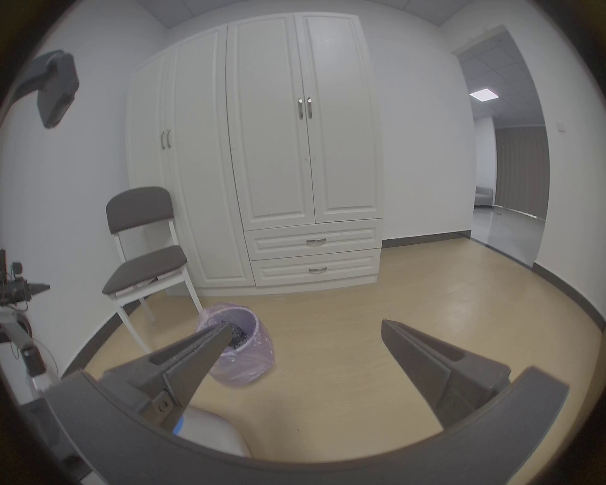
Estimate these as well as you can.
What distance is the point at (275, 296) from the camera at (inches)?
40.3
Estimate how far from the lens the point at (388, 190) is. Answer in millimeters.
1366
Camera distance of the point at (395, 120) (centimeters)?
114.3
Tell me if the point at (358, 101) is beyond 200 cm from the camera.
no
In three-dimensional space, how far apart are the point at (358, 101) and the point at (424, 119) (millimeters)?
1109
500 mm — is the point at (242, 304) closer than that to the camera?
no
